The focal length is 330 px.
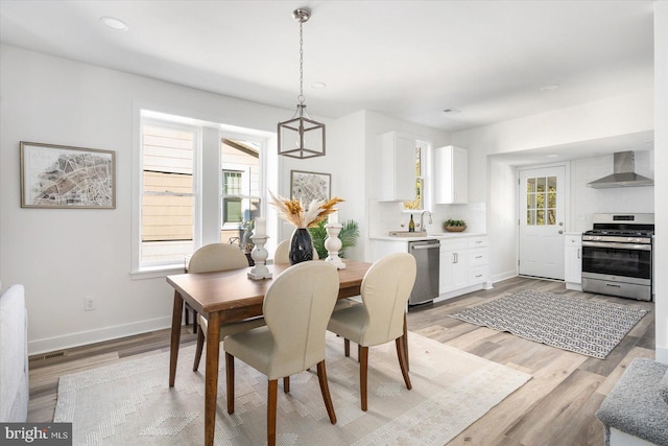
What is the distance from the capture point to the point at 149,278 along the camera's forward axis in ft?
11.4

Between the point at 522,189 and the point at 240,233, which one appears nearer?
the point at 240,233

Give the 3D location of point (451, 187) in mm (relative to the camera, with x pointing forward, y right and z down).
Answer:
(5246, 1843, -557)

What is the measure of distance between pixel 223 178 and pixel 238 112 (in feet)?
2.64

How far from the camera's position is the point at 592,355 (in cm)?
280

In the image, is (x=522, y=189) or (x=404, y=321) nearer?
(x=404, y=321)

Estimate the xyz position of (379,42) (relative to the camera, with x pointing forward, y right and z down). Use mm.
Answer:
(2729, 371, -1474)

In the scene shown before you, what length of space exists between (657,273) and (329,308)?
84.3 inches

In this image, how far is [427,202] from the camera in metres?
5.38

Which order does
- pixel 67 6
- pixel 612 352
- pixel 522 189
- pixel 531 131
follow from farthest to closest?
1. pixel 522 189
2. pixel 531 131
3. pixel 612 352
4. pixel 67 6

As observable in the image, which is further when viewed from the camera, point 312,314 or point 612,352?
point 612,352

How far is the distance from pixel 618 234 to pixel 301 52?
16.4 ft

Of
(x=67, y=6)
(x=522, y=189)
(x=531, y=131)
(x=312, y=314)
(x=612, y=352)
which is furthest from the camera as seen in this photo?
(x=522, y=189)

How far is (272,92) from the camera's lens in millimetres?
3777

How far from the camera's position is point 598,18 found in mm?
2424

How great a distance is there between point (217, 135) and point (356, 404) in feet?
10.6

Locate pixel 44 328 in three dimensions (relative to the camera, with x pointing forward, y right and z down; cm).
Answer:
(294, -255, 93)

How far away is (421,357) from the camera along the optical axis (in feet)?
9.09

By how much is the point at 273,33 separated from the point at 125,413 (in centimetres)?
278

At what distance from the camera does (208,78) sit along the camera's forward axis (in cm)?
340

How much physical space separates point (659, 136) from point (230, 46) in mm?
3134

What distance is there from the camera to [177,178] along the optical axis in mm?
3801

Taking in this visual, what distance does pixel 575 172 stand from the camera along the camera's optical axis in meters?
5.65
